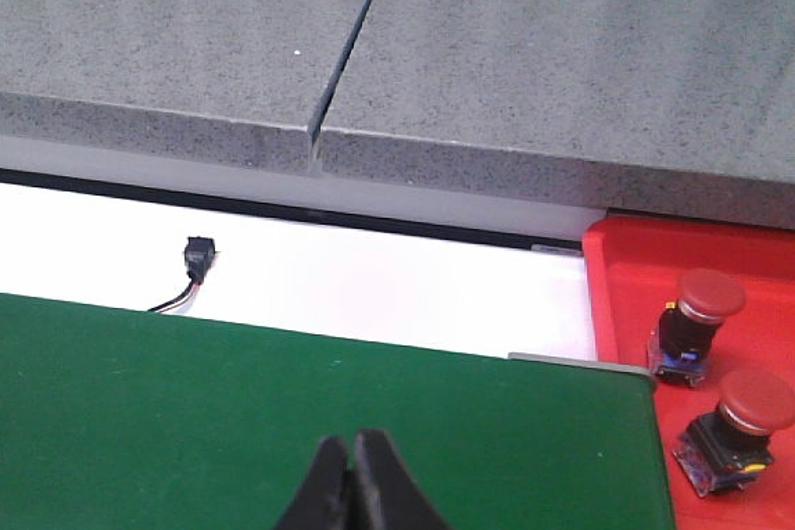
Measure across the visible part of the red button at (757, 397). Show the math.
Real size ~ 3.5 cm
Edges: (757, 369), (757, 433)
Apparent size = 433 - 369 = 64 px
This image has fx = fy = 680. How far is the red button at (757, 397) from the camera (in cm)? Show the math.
Distance = focal length * real size / apparent size = 680 * 3.5 / 64 = 37.2 cm
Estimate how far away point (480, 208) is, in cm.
53.7
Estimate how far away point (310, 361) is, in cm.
37.5
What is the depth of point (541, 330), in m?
0.487
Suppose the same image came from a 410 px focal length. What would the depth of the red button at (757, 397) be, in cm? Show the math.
Distance = focal length * real size / apparent size = 410 * 3.5 / 64 = 22.4 cm
